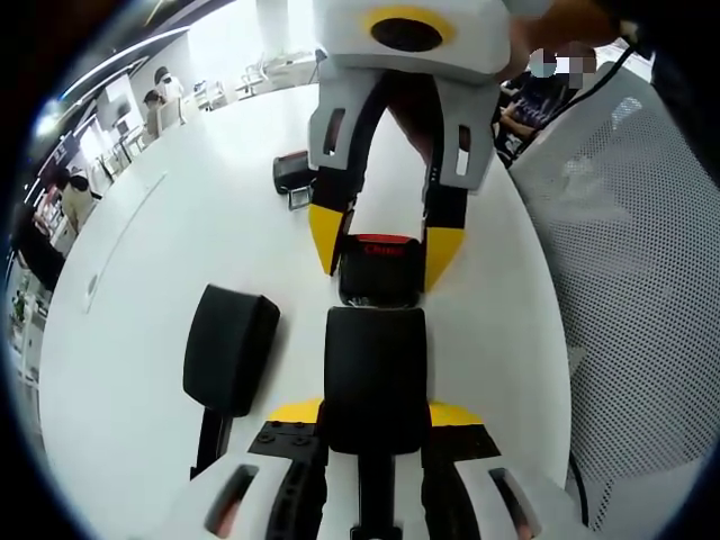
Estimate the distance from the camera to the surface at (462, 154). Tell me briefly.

Maybe 109 millimetres.

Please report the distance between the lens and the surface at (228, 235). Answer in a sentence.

The camera is 182 millimetres from the surface at (228, 235).

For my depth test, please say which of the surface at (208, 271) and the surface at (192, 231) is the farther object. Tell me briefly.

Farther: the surface at (192, 231)

